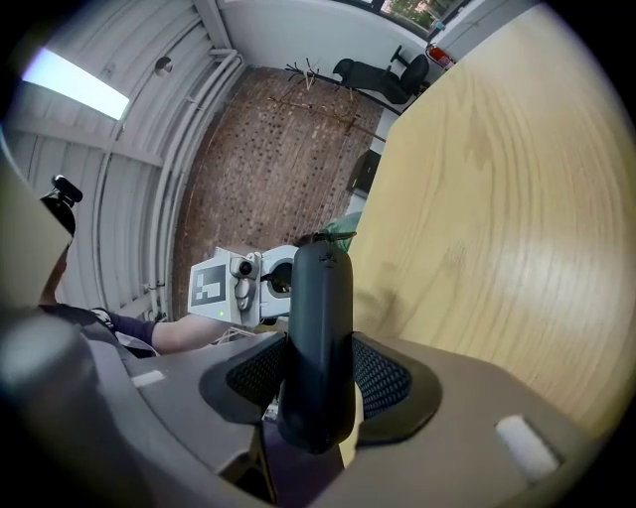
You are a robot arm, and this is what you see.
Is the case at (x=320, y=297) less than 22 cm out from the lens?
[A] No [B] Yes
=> [B]
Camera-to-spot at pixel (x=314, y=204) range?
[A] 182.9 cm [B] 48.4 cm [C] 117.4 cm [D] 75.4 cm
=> [A]
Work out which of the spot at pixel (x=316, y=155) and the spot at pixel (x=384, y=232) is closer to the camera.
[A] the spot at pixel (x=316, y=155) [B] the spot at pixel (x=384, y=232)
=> [B]
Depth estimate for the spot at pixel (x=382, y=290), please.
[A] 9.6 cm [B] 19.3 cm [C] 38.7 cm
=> [B]
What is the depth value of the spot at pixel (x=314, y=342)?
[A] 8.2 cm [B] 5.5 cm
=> [A]
